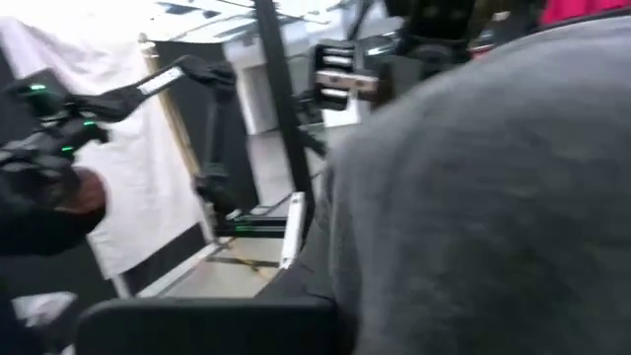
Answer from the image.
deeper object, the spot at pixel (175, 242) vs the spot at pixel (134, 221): The spot at pixel (175, 242).
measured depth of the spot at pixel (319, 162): 2 ft.
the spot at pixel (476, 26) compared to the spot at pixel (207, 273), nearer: The spot at pixel (476, 26).
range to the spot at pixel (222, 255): 9 ft.
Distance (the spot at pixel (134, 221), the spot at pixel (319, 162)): 7 ft.
